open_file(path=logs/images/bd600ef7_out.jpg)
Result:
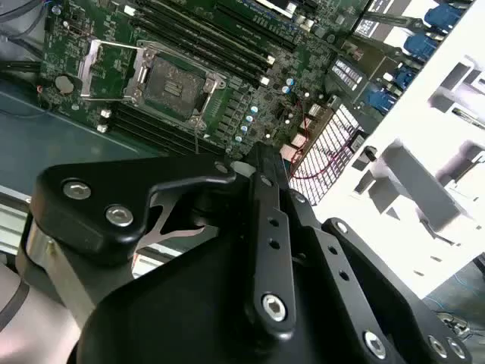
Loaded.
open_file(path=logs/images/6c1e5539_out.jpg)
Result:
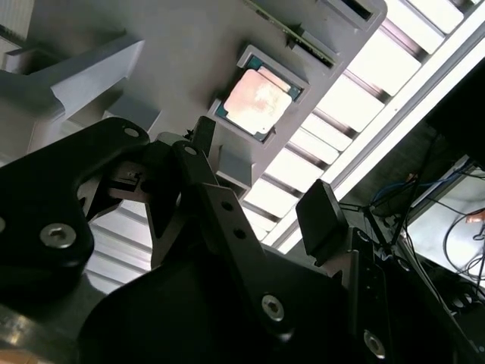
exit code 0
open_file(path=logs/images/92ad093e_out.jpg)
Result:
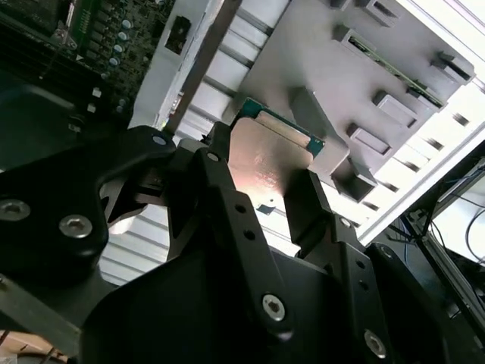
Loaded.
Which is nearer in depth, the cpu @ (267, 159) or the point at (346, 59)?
The cpu @ (267, 159).
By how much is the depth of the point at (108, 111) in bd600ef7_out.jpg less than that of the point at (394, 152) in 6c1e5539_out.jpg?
887 mm.
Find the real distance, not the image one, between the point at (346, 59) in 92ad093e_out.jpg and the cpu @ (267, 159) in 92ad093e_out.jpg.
Approximately 247 mm.
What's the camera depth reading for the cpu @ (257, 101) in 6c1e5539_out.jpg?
Approximately 234 mm.
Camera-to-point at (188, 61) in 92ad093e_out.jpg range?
Approximately 208 mm.
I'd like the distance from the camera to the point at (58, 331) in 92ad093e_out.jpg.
Approximately 58 mm.
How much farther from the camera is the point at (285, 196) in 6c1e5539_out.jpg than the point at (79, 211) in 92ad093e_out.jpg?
245 mm.
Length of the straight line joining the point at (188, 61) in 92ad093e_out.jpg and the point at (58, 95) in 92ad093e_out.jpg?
Approximately 216 mm.
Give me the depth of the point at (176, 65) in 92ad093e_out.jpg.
Approximately 178 mm.
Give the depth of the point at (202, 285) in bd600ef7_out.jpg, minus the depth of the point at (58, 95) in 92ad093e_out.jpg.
-269 mm.
